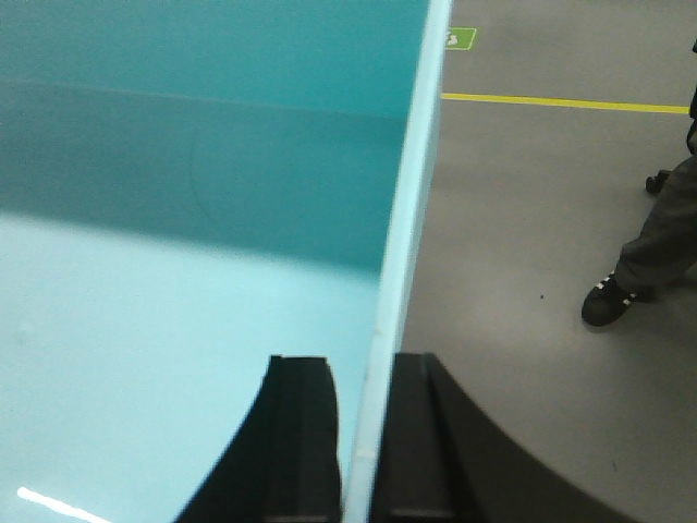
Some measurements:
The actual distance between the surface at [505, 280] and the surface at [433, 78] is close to 149.7 cm.
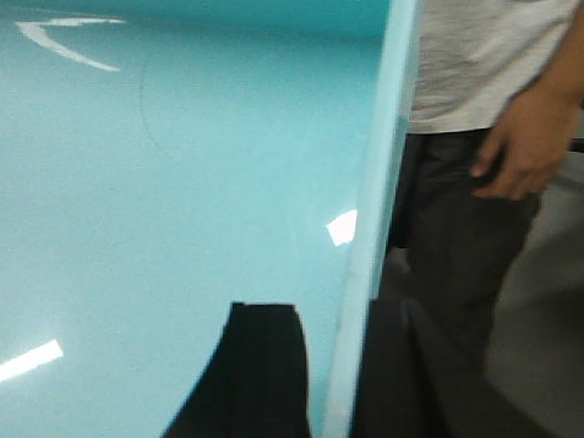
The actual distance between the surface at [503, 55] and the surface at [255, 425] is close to 62.0 cm.
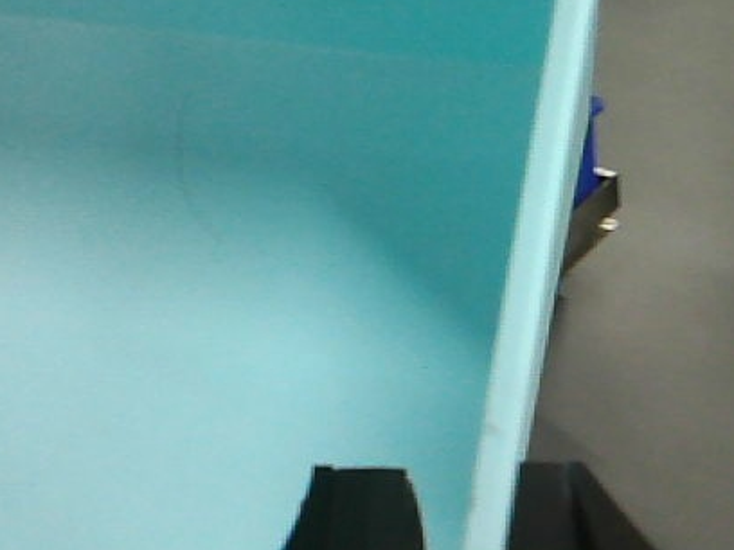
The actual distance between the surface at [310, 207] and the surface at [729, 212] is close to 168.7 cm.
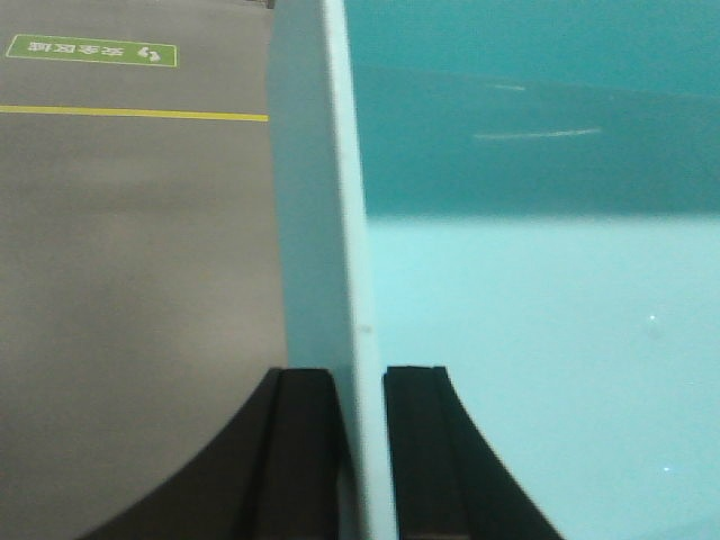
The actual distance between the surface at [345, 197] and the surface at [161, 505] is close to 6.3 cm.
